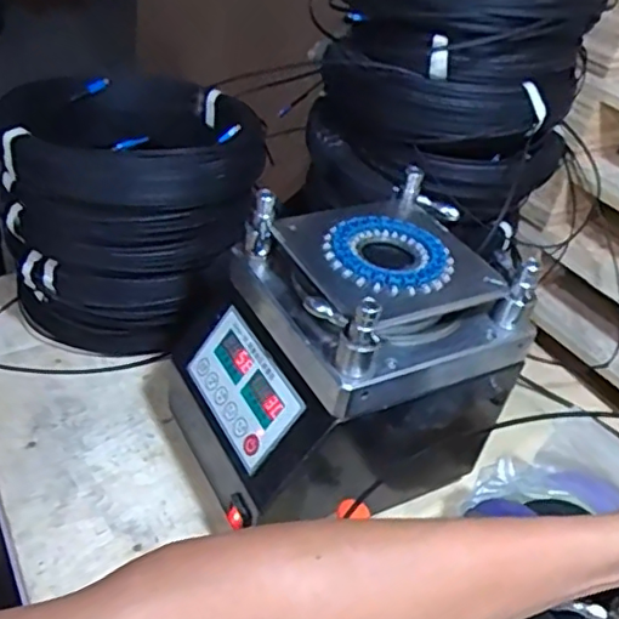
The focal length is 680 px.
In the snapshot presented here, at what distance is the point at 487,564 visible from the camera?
0.307 metres

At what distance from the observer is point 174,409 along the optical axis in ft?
2.622

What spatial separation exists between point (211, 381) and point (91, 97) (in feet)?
1.451

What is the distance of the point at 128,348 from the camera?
0.862m

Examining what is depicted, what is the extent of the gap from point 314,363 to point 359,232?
153 millimetres

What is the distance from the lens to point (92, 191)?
70.8cm

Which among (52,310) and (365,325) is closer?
(365,325)

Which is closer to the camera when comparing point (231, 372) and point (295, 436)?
point (295, 436)

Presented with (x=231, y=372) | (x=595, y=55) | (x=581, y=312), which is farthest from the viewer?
(x=581, y=312)

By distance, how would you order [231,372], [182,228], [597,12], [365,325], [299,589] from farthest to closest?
[597,12], [182,228], [231,372], [365,325], [299,589]

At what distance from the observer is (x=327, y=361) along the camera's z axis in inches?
22.10

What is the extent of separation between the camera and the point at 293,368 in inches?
23.94

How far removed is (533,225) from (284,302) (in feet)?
2.098

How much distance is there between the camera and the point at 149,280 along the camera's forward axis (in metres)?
0.794

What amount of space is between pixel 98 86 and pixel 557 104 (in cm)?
59.9

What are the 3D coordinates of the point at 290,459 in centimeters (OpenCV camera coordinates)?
(-1.7, 13.3, 60.2)

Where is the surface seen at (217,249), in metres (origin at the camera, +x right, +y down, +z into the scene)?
(-0.110, -0.071, 0.816)

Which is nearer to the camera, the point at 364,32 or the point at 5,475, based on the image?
the point at 5,475

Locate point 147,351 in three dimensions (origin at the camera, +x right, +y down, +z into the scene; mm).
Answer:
(-209, 54, 870)

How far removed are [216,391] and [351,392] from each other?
0.563 feet

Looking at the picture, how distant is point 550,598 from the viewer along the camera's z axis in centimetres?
32.7

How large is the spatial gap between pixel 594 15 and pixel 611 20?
85mm

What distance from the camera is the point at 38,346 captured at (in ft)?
2.806
